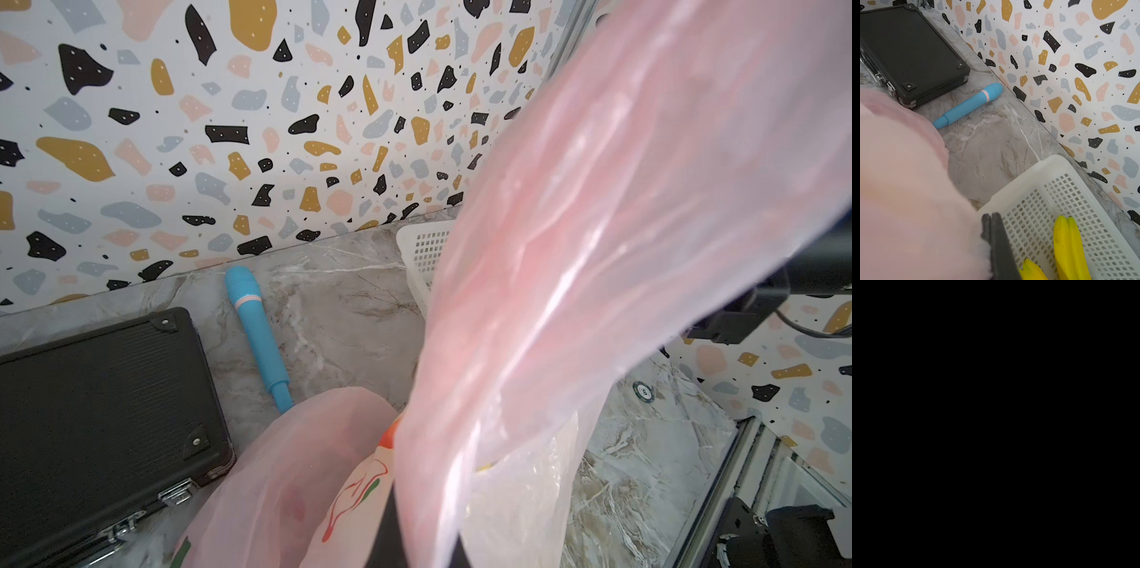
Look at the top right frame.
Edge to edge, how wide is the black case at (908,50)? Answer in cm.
29.9cm
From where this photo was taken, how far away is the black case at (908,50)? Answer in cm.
45.9cm
